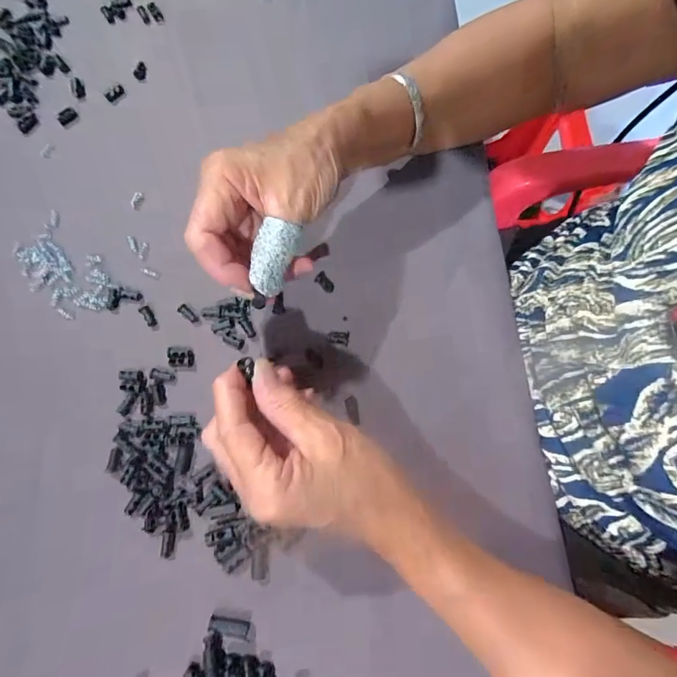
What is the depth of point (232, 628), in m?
0.244
